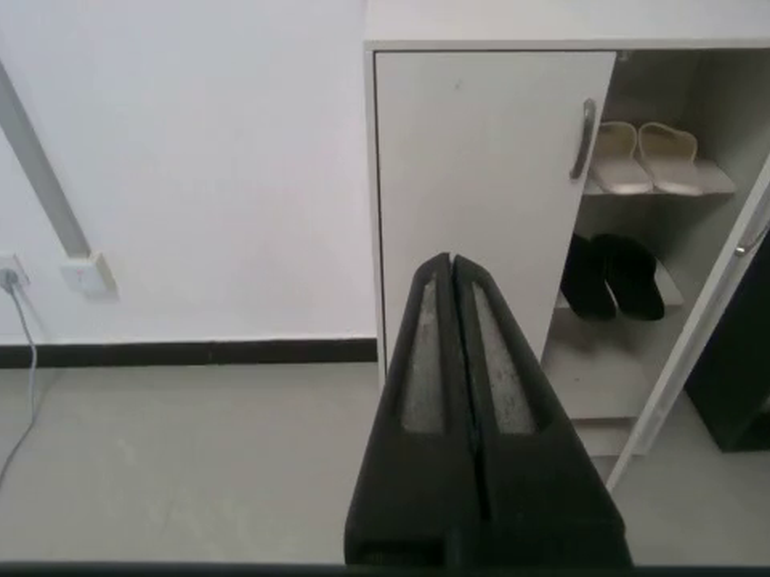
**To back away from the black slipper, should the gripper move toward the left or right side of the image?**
Left

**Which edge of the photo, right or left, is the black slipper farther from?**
Left

